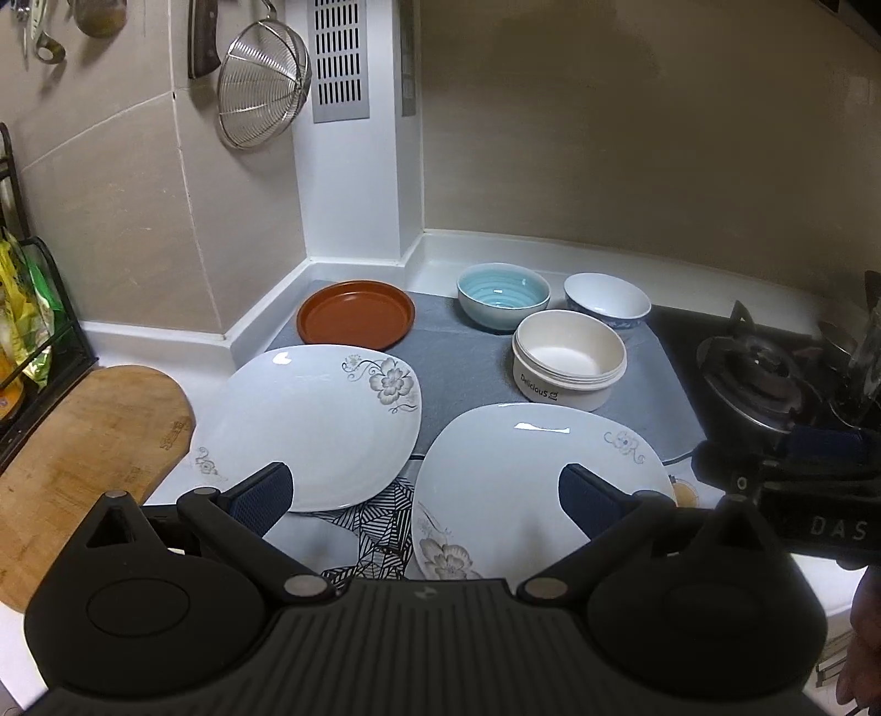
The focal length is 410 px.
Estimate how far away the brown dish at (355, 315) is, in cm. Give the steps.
Actual size ≈ 15.5 cm
Edges: (299, 308), (415, 319)
Apparent size = √((415 − 299)² + (319 − 308)²) = 117 px
Distance from the camera = focal length × actual size ÷ apparent size = 410 × 15.5 ÷ 117 = 54.3 cm
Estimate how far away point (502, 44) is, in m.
0.475
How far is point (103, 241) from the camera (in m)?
0.375
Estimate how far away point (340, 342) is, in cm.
48.8
